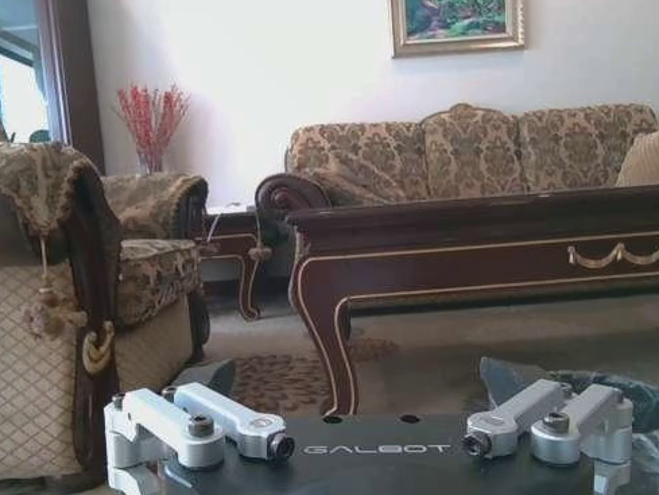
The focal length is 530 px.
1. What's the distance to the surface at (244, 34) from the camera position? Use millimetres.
3137 mm, roughly.
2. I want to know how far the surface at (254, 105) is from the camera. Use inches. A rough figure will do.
Around 125 in.
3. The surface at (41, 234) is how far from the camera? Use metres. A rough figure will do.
Close to 0.86 m.
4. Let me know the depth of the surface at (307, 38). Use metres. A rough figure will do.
Its depth is about 3.14 m.
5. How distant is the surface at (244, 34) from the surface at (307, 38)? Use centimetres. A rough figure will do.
Straight line: 38 cm.
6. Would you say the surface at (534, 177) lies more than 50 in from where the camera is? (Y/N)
Y
